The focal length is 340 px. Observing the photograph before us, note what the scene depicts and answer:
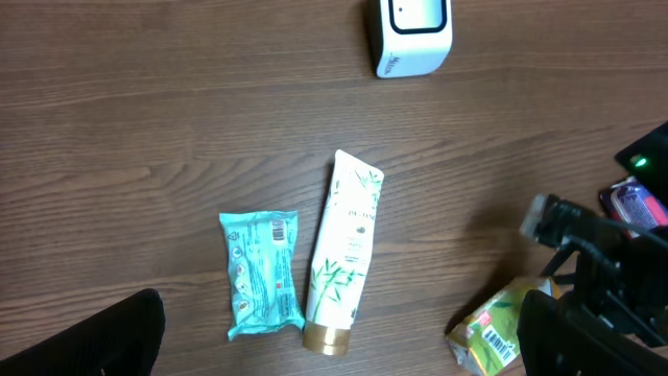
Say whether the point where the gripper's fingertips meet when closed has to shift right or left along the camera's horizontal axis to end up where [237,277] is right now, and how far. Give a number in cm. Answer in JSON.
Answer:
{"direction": "left", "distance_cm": 10.2}

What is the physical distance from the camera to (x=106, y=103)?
1.253 feet

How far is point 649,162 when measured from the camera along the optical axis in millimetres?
255

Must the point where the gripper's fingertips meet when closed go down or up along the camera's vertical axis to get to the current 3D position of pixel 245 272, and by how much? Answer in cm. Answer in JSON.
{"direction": "down", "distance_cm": 5.3}

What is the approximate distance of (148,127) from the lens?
0.39m

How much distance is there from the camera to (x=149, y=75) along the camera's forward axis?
396mm

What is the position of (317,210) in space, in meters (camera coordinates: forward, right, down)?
(0.401, -0.022, 0.025)

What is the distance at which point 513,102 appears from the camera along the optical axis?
477 mm

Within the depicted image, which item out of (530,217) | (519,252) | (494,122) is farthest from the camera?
(494,122)

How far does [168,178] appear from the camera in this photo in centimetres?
37.8

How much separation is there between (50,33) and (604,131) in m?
0.74

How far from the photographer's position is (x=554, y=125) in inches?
19.00

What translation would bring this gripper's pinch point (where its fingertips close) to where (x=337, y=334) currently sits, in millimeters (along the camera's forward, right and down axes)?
(244, 2, 112)

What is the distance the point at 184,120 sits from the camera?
39.3 centimetres

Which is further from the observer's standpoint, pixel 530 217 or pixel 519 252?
pixel 519 252

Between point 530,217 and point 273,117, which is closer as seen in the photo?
point 530,217

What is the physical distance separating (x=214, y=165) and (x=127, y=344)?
0.33 meters

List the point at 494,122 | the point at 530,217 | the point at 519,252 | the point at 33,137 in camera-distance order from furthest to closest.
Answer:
the point at 494,122
the point at 519,252
the point at 33,137
the point at 530,217

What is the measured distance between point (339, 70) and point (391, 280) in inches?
10.69

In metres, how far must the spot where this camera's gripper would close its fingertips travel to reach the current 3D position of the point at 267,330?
0.29

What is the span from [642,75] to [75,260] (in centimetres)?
81.5

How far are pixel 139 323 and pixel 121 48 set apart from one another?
42.2 centimetres

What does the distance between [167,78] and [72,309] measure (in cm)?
26.8

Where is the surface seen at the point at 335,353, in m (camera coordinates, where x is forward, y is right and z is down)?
(0.335, -0.001, 0.163)

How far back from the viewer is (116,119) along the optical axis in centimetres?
38.0

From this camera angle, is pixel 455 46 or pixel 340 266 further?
pixel 455 46

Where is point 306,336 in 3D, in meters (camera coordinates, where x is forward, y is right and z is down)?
(0.347, -0.031, 0.151)
